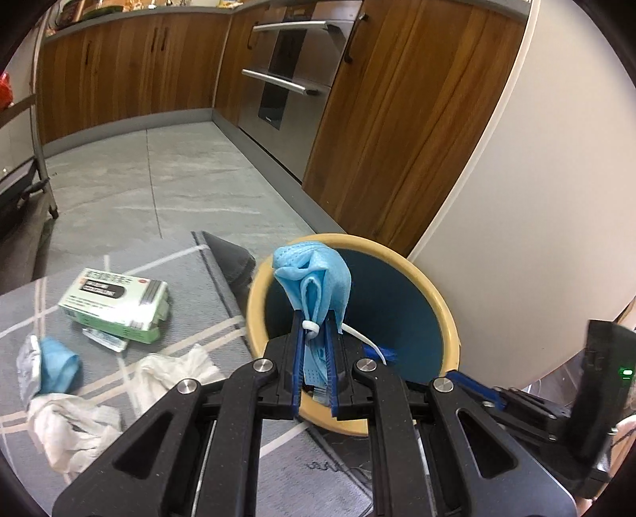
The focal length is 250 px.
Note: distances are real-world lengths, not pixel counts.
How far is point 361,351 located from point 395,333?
12.37 inches

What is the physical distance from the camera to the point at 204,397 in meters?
0.062

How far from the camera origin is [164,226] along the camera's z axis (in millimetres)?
610

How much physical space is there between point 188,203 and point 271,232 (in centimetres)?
29.9

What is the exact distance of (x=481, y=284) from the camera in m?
0.286

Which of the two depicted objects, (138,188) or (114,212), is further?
(138,188)

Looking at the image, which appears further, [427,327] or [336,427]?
[427,327]

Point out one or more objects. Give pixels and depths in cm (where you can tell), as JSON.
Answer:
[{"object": "crumpled blue face mask", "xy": [314, 275], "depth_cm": 9.8}, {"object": "green-and-white box", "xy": [115, 304], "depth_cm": 18.2}, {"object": "white wall", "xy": [537, 223]}]

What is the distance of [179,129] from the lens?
1.113 meters

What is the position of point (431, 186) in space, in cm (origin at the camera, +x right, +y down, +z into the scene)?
(22.2, -14.3, 41.5)

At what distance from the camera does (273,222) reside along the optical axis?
753 mm

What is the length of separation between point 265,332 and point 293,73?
76.8 cm

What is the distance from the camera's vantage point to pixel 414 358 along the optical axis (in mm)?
313

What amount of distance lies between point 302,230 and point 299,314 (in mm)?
670

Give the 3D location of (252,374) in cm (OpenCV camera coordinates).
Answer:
(-2.0, 3.6, 7.0)

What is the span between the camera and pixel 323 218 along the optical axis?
2.309 feet

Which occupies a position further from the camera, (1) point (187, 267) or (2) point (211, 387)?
(1) point (187, 267)

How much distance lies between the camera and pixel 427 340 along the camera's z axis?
0.992ft
